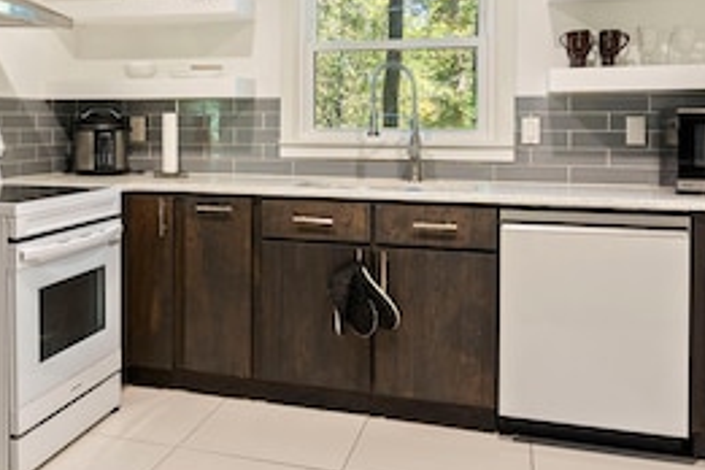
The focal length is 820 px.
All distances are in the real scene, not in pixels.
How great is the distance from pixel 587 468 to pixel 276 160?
6.15 ft

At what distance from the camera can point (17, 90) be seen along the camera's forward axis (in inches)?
142

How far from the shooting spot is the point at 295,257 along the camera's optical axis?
3321 millimetres

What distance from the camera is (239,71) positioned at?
394cm

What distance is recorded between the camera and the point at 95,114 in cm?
392

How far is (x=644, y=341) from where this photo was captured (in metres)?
3.09

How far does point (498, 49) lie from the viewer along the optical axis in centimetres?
378

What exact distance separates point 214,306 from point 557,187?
1.52m

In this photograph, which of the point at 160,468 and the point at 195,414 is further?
the point at 195,414

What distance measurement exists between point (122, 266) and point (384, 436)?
1261 millimetres

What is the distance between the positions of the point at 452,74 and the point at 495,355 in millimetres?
1347

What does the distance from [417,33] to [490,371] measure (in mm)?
1598

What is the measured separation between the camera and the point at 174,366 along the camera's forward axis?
348 centimetres

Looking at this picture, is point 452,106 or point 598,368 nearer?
point 598,368

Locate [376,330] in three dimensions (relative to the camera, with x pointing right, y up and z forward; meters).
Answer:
(0.07, -0.36, 3.28)

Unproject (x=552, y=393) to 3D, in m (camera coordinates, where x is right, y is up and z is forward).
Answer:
(0.69, -0.56, 3.18)

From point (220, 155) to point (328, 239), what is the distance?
3.31 ft

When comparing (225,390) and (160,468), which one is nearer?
(160,468)

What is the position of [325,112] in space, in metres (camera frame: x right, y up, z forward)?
(-0.14, 0.60, 3.97)

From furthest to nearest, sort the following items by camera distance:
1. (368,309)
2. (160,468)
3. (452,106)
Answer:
1. (452,106)
2. (368,309)
3. (160,468)

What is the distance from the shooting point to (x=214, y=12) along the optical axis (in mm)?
3686

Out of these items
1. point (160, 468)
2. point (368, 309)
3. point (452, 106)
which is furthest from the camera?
point (452, 106)

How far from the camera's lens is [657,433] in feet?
10.3
